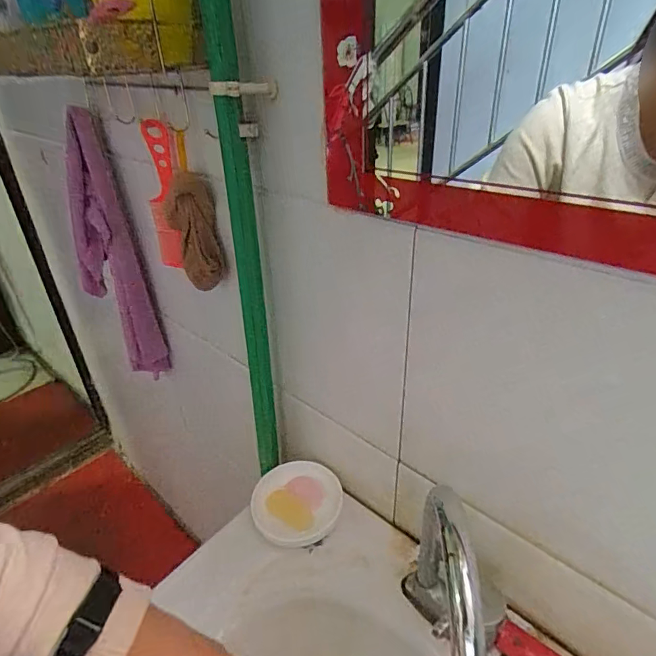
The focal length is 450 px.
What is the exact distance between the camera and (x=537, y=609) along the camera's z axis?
1.601 feet

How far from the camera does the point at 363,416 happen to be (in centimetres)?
60.0

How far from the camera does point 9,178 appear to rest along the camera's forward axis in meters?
1.371

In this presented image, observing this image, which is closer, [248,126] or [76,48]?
[76,48]

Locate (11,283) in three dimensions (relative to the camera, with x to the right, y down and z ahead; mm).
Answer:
(-1524, -214, 2170)

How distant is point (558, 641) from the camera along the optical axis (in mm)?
477

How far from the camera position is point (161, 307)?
880 mm

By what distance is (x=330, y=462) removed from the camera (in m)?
0.677

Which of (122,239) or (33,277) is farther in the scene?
(33,277)

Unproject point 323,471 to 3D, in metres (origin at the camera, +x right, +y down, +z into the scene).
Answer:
(-0.007, 0.214, 0.672)

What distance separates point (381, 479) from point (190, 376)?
1279mm

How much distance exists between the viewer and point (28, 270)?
2173 millimetres

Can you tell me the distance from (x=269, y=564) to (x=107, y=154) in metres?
0.677

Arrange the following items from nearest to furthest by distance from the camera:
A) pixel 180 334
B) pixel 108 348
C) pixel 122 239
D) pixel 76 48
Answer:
pixel 76 48, pixel 122 239, pixel 180 334, pixel 108 348

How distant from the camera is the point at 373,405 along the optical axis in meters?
0.585

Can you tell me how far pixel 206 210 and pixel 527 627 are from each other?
63.6cm

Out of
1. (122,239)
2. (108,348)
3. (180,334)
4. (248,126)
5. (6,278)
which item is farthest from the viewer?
(6,278)

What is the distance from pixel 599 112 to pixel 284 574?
790 mm

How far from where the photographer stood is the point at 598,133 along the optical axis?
67.5 cm

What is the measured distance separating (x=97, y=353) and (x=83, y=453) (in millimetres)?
400

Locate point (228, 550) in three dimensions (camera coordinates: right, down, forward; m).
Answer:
(-0.132, 0.296, 0.600)

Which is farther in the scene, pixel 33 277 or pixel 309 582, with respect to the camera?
pixel 33 277

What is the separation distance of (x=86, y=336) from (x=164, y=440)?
0.501m
